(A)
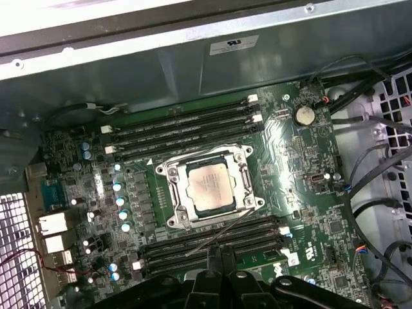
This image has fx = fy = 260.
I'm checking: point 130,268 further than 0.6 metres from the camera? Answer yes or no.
No.
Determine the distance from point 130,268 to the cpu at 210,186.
0.119 metres.
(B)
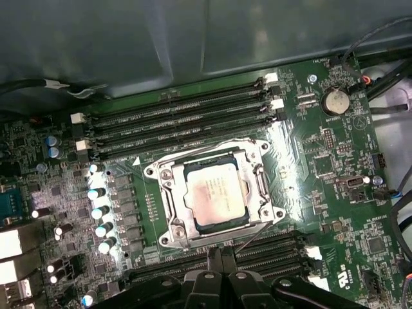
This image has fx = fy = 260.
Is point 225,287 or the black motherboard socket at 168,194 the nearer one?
Point 225,287.
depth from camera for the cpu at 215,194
0.198 metres.
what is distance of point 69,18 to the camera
0.105 metres.
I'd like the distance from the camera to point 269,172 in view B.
0.209 metres.
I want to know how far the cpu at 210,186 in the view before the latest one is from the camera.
0.260 metres.
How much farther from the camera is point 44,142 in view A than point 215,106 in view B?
0.055 metres.
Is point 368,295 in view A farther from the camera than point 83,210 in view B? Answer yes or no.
Yes.
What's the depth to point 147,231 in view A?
0.264 metres.
